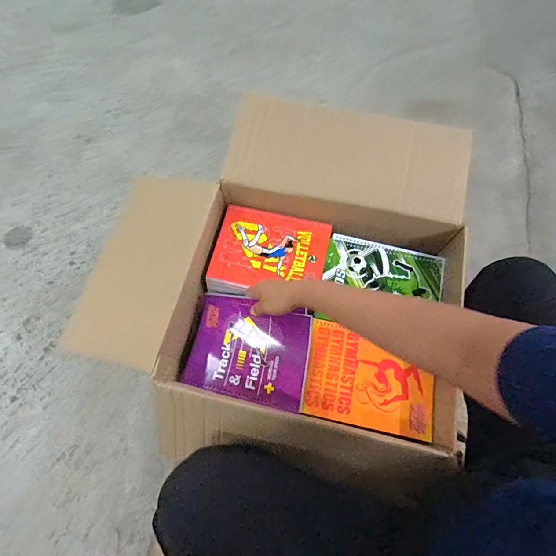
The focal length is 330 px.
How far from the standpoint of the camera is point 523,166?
1.10m

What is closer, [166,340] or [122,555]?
[166,340]

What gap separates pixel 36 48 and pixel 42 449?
1.47 meters

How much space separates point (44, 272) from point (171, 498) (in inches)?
33.18

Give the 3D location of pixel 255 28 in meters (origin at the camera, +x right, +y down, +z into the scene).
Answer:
(-0.088, -0.991, 1.295)

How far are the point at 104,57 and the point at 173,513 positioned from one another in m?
1.57

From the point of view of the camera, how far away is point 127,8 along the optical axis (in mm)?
1385

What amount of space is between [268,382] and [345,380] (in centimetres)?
12.0

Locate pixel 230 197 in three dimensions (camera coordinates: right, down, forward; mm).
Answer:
(-87, -149, 601)

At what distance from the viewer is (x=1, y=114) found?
3.834ft

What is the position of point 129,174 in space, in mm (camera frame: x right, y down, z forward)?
(-494, -344, 1083)

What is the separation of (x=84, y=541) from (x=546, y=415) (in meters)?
0.93

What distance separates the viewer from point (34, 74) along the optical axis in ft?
4.08

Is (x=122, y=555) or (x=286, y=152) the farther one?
(x=122, y=555)

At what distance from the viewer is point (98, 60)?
4.230 ft

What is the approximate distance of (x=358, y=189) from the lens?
22.06 inches

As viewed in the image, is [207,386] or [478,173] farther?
[478,173]

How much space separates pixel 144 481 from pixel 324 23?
5.634ft

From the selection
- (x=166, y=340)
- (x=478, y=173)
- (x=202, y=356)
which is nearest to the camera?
(x=166, y=340)

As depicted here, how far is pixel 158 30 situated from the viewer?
133.5 centimetres

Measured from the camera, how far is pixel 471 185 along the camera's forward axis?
108.2 cm

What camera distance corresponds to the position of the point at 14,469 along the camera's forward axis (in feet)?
2.58

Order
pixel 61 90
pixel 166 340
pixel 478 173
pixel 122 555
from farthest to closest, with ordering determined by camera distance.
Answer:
1. pixel 61 90
2. pixel 478 173
3. pixel 122 555
4. pixel 166 340
